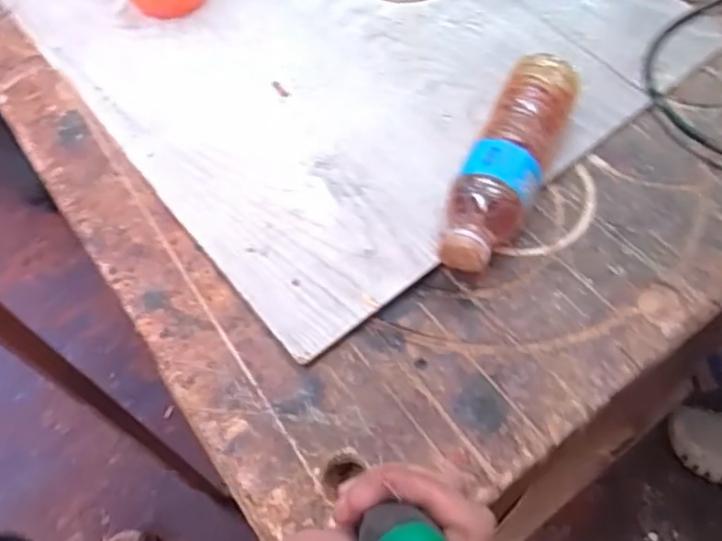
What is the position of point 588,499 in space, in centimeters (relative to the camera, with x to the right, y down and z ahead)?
(41.6, 41.8, 112.4)

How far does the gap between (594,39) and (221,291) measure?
0.393 metres

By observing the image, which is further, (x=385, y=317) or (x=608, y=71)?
(x=608, y=71)

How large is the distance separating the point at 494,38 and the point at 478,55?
0.088 feet

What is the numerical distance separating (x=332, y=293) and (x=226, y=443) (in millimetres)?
120

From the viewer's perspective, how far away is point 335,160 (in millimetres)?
506

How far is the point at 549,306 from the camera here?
1.402ft

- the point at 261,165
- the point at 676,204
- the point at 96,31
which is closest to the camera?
the point at 676,204

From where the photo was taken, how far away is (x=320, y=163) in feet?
1.660

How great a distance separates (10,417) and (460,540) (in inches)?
52.57

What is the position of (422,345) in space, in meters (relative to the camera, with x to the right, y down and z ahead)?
(0.042, 0.051, 0.425)

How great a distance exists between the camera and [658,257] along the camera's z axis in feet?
1.429

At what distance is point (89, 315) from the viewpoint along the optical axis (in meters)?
1.409

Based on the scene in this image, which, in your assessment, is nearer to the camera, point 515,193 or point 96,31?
point 515,193

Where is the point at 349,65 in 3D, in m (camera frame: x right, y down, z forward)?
(-0.010, -0.183, 0.564)

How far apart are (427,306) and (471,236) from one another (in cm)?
6.5

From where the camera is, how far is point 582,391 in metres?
0.394

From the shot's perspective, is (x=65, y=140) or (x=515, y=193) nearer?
(x=515, y=193)

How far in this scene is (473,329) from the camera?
1.399 ft

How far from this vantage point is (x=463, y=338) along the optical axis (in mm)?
423

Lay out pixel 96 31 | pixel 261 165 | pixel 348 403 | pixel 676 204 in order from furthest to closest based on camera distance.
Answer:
pixel 96 31 > pixel 261 165 > pixel 676 204 > pixel 348 403

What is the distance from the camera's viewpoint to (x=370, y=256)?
17.94 inches

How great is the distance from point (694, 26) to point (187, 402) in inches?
20.65
